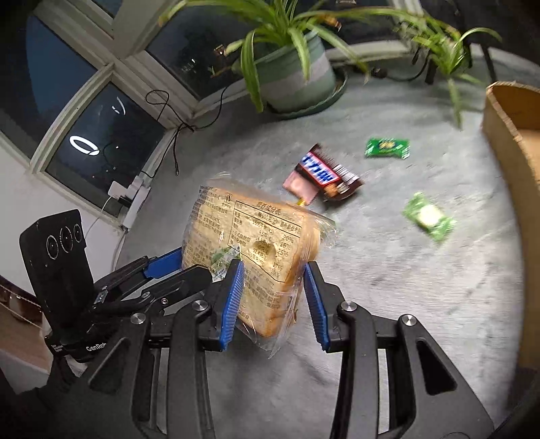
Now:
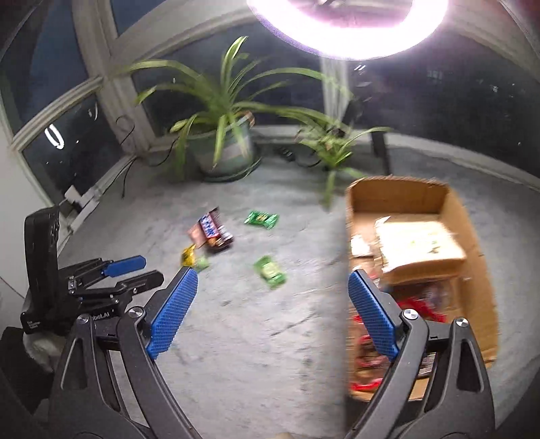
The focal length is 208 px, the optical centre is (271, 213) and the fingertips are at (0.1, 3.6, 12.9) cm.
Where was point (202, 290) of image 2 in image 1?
[333, 267]
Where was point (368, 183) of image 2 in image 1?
[501, 89]
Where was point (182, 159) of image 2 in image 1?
[256, 83]
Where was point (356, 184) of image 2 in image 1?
[491, 90]
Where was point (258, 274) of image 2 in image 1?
[414, 226]
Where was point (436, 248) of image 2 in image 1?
out of view
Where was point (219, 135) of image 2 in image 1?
[299, 47]
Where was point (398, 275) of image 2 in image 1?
out of view
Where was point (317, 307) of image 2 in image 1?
[494, 260]
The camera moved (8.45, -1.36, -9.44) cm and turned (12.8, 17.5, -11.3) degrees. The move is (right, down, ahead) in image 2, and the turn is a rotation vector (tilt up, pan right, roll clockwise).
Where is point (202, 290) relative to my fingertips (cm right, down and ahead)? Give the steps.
Match in image 1: (333, 267)
Lens distortion: too large to triangulate
Depth ~ 26.3 cm
Right of the camera ~ -9.5 cm
Down from the camera ~ 10.6 cm
From the fingertips = (right, down, depth) - fingertips = (-9.5, 10.6, 26.3) - (0.1, 3.6, 12.9) = (-9.6, 7.0, 13.4) cm
Would closing now pinch that exact spot? no
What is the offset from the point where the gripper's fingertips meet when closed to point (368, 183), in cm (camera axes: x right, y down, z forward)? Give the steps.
Match in image 1: (501, 89)
Lens distortion: too large to triangulate
Depth ~ 26.2 cm
Right of the camera ~ 13.4 cm
Down from the camera ~ -4.2 cm
From the fingertips = (right, down, depth) - fingertips = (13.4, -4.2, 26.2) - (0.1, 3.6, 12.9) = (13.3, -7.8, 13.3) cm
Would closing now pinch that exact spot? no
